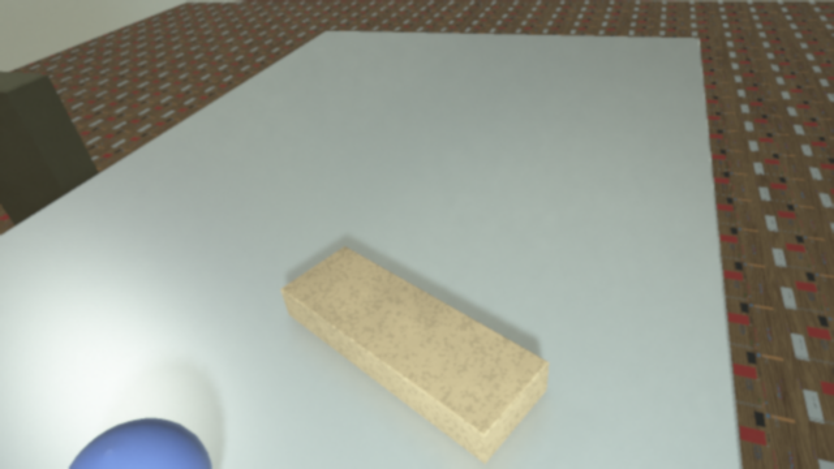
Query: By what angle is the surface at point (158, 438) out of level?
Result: roughly 36°
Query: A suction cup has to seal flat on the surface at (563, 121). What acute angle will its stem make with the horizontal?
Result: roughly 90°
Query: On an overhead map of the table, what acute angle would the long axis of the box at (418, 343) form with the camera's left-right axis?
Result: roughly 43°
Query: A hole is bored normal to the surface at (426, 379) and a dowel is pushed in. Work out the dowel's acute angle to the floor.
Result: roughly 90°
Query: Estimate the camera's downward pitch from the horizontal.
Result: roughly 37°
